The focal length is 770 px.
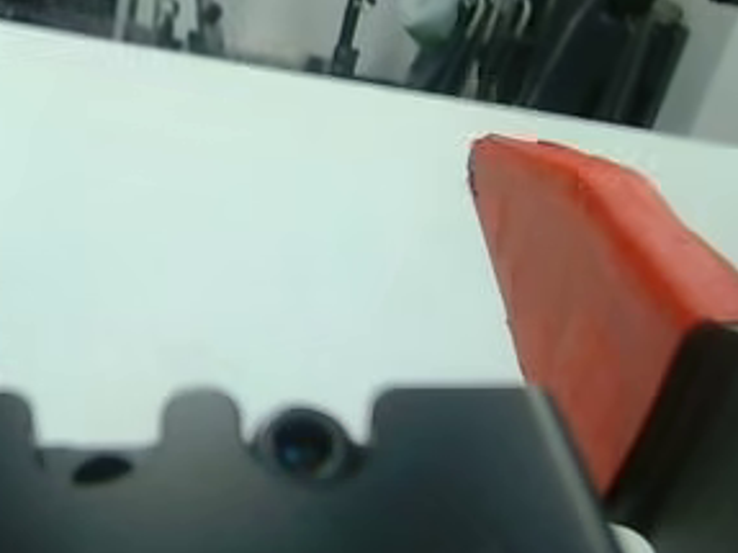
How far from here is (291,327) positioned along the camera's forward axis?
28.7cm

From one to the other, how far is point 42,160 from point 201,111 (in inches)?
6.75

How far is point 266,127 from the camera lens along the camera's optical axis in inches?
20.88

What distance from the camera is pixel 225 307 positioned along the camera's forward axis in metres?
0.287

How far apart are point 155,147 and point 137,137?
0.018m

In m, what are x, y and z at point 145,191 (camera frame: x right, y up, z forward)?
(-0.110, 0.042, 0.373)

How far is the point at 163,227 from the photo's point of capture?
0.339m

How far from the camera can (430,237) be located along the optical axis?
0.406 metres

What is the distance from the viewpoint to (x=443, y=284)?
354 mm

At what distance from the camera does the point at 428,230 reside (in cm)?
41.4

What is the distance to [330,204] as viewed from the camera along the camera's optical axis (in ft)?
1.368

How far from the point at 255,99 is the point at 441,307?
33.1cm

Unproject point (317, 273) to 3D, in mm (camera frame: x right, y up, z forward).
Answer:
(-22, 1, 335)

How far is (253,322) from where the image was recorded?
0.284 metres

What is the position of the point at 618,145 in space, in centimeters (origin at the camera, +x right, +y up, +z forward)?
(20.4, 11.1, 69.9)
